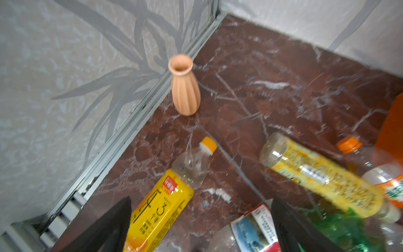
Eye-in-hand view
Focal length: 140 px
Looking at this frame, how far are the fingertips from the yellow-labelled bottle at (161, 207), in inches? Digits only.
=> 5.9
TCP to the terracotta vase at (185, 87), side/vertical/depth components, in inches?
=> left by 0.9, then up by 1.3, then forward by 7.4
